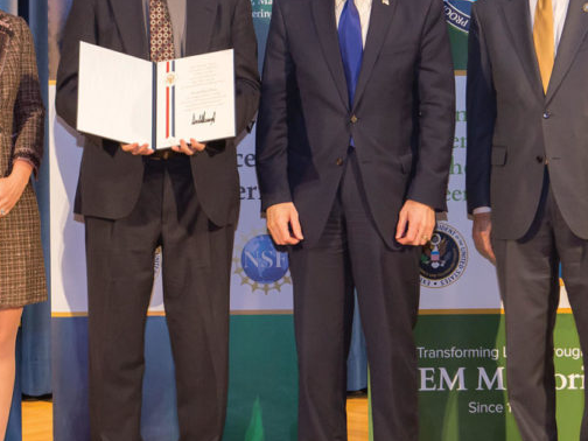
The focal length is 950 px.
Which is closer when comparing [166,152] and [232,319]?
[166,152]

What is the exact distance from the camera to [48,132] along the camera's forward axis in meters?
3.46

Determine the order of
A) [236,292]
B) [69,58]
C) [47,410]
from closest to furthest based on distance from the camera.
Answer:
[69,58] → [236,292] → [47,410]

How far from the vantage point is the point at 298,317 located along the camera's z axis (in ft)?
10.3

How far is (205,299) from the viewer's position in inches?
120

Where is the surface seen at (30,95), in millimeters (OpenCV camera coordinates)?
(-866, -413, 3076)

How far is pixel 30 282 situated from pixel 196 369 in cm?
60

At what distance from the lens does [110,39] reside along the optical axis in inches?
119

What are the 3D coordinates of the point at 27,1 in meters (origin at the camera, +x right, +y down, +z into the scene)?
(-1.39, -1.14, 4.85)

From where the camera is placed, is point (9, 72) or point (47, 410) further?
point (47, 410)

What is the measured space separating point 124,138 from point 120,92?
0.14 m

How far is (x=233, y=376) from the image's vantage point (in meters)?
3.58

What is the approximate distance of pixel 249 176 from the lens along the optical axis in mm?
3544

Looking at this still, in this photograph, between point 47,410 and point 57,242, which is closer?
point 57,242

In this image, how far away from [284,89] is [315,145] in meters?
0.21

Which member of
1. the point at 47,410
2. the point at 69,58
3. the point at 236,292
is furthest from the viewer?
the point at 47,410

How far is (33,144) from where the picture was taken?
119 inches

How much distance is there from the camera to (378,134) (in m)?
3.04

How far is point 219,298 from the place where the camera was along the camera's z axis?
3075mm

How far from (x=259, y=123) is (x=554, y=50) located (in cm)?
98

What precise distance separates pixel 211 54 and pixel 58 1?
0.86m

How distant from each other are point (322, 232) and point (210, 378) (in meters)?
0.59

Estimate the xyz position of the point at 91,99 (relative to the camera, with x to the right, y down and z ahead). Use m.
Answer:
(-0.60, -0.36, 2.79)
